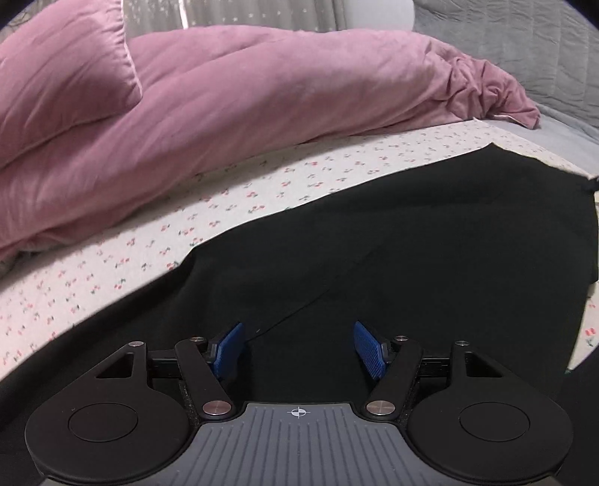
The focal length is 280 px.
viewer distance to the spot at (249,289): 17.4 centimetres
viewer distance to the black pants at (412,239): 19.4 centimetres
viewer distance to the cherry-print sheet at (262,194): 30.4 centimetres
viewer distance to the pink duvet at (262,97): 30.9 centimetres
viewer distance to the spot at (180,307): 16.6 centimetres
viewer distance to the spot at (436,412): 5.4 centimetres
